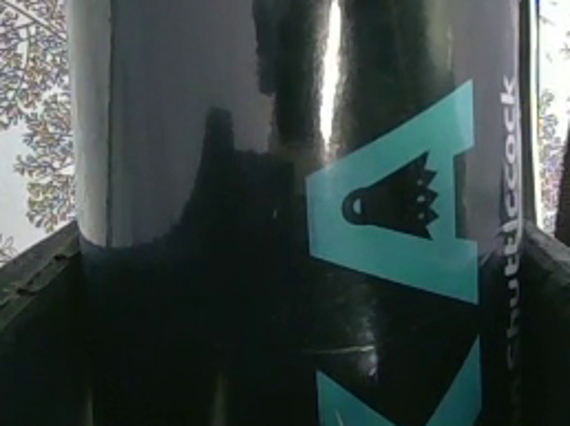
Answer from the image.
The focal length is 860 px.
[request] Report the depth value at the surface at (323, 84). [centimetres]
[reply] 9.6 centimetres
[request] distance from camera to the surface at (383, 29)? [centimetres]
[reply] 9.7 centimetres
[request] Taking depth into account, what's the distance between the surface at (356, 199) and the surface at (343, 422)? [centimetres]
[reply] 2.6 centimetres
